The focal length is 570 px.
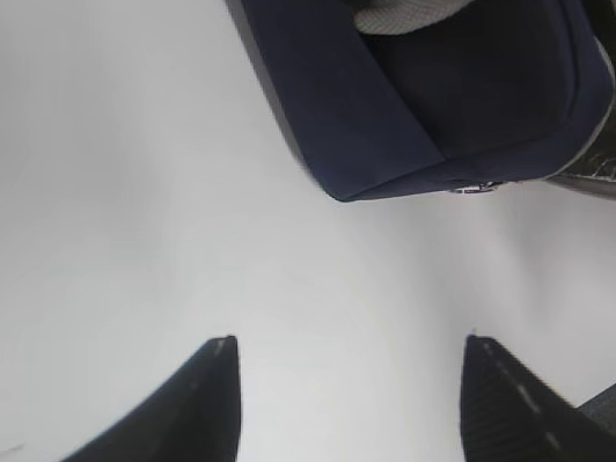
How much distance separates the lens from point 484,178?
23.6cm

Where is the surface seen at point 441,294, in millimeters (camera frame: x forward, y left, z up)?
(370, -88, -42)

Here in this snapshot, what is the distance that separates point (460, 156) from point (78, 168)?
0.194 m

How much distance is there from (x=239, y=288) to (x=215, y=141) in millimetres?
84

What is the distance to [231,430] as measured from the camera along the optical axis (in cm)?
11.1

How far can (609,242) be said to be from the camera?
16.21 inches

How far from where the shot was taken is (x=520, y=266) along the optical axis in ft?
1.276

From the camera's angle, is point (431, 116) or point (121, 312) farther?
point (121, 312)

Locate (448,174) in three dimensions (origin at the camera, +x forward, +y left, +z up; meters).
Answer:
(0.246, -0.061, 0.025)

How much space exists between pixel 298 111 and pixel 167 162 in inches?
3.02

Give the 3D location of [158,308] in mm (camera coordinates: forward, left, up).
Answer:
(315, 81, -42)

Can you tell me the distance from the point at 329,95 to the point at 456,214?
0.145 m

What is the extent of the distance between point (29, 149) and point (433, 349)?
262mm

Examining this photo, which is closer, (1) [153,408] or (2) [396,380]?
(1) [153,408]

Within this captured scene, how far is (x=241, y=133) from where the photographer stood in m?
0.326

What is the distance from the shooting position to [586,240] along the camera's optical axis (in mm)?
406

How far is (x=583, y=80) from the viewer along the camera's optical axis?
6.83 inches

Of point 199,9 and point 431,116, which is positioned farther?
point 199,9

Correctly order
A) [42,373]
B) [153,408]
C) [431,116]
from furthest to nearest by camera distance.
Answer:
1. [42,373]
2. [431,116]
3. [153,408]

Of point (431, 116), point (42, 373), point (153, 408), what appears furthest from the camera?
point (42, 373)

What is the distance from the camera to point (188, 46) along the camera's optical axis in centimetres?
31.6

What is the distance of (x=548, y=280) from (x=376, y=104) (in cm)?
22.5

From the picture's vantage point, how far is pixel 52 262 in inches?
11.75
